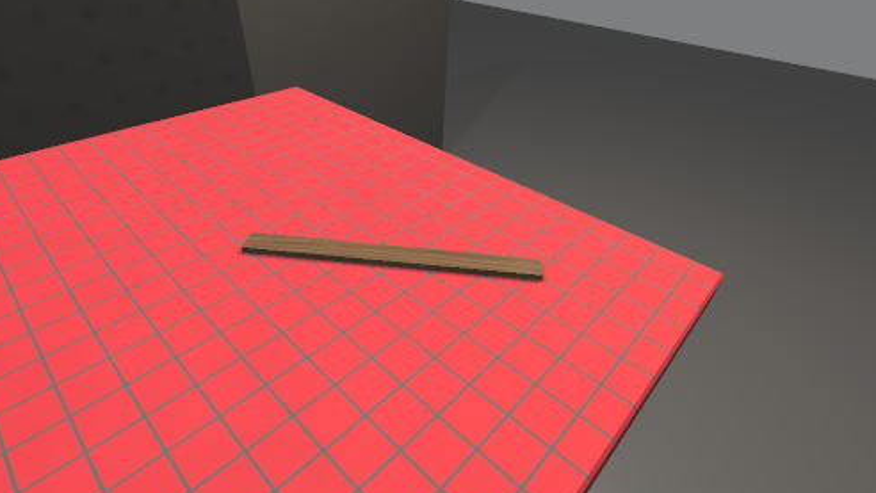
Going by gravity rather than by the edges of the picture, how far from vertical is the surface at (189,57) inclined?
0 degrees
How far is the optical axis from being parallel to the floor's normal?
53 degrees
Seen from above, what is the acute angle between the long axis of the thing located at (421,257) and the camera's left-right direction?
5 degrees
